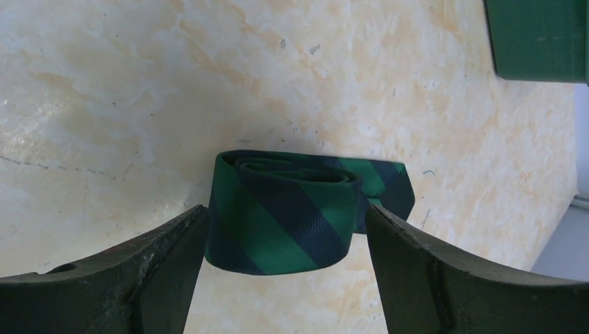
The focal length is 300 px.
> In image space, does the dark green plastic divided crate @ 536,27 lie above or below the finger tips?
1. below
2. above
2.
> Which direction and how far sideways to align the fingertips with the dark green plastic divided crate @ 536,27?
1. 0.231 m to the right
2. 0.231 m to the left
1.
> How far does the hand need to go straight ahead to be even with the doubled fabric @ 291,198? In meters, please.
0.006 m
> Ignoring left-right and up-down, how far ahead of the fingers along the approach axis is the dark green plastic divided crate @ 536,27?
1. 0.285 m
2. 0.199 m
2.
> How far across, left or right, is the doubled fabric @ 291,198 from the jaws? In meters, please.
0.002 m to the right
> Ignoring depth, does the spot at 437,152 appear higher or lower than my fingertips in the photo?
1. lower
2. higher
2.
